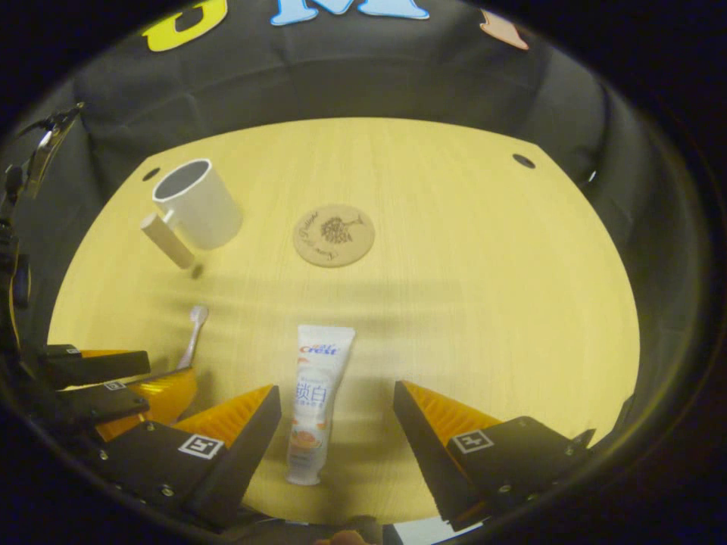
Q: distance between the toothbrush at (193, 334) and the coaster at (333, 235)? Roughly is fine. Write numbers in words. eight inches
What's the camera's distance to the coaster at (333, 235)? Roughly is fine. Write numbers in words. eleven inches
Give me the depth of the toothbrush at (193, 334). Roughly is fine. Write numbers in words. eight inches
